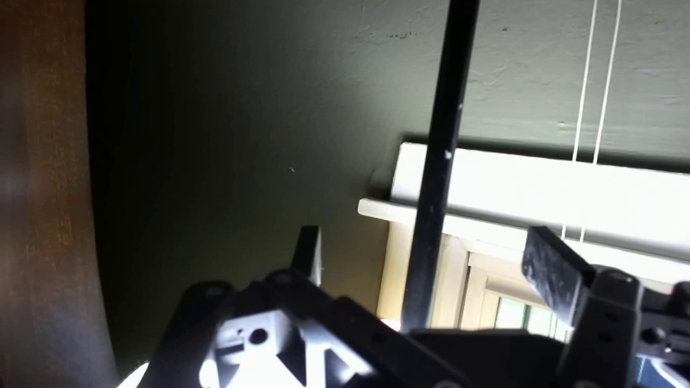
The depth at pixel (481,301) is 43cm.
Pixel (513,323) lies at a distance from the brightly lit windowsill located at (484,230) of about 13cm.
As the crow flies, pixel (300,372) to pixel (136,146) is 68cm.
A string stretched from pixel (72,80) to pixel (317,266) would measure 31cm.
The image puts the brightly lit windowsill located at (484,230) at a depth of 35cm.
